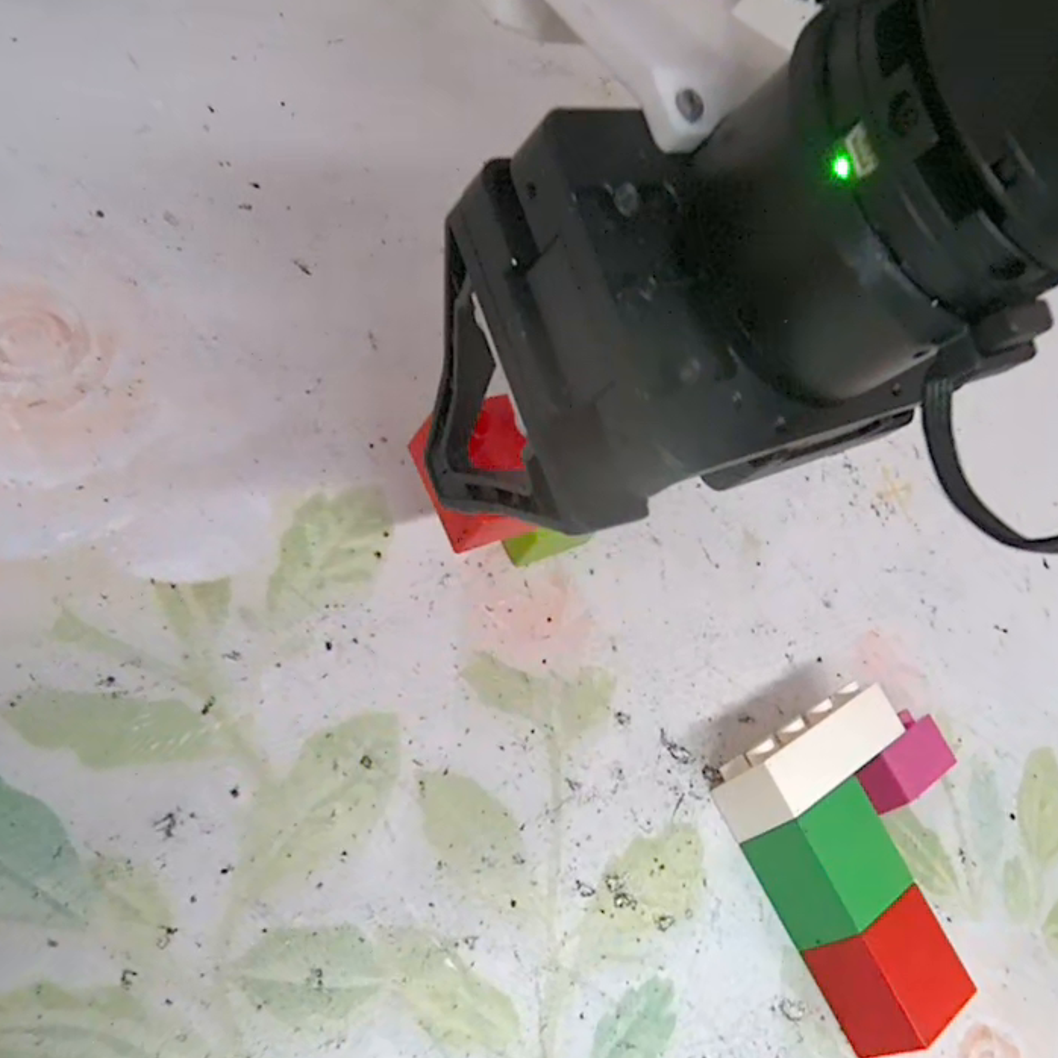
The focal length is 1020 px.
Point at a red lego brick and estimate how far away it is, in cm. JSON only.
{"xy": [895, 982], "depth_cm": 31.6}
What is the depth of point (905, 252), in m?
0.165
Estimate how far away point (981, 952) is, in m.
0.384
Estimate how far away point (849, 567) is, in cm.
42.4
